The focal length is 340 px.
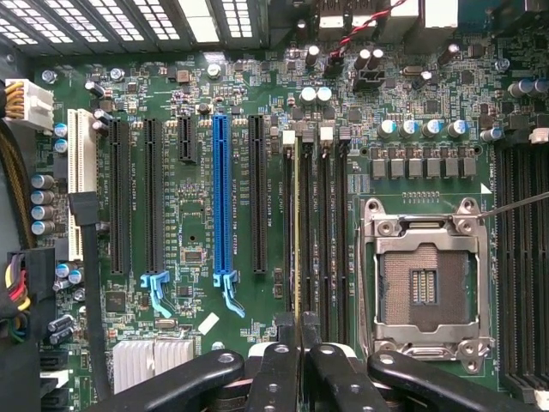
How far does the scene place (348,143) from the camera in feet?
0.60

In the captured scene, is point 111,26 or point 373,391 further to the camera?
point 111,26

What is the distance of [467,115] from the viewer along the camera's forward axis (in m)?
0.20

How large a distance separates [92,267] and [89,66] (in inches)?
4.77

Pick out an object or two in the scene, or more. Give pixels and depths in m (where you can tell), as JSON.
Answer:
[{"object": "open metal processor socket", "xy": [427, 287], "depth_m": 0.196}, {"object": "ram", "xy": [297, 233]}]

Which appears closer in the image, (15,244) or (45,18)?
(45,18)

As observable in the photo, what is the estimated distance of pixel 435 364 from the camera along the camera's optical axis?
0.647 ft

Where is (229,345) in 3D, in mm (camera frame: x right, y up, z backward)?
(-26, -81, -201)

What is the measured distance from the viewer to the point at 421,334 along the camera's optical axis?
0.19 metres

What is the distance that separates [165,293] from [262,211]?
0.251ft

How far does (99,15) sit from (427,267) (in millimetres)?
221

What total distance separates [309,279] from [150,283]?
91mm

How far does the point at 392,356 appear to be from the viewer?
10.5 cm

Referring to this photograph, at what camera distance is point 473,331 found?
0.633 ft

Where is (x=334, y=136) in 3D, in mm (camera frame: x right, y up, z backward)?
(35, 43, -195)

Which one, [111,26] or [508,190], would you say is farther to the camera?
[508,190]

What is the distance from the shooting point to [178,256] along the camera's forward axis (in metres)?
0.20

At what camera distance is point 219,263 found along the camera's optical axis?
7.59 inches
